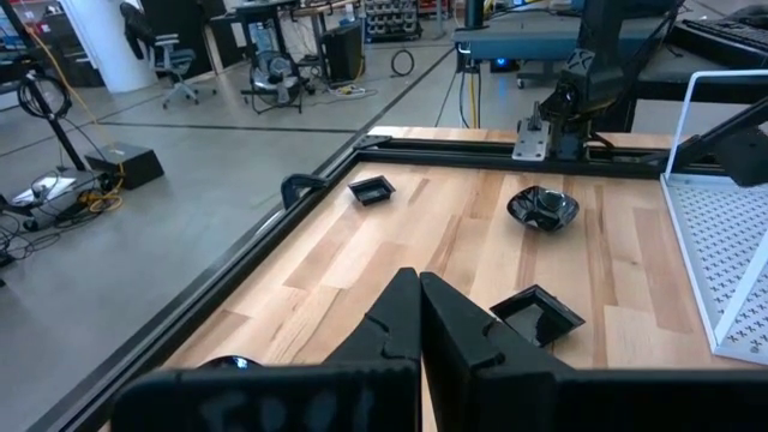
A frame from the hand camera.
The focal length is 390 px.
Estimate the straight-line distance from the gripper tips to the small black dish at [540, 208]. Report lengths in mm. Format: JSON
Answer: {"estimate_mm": 434}
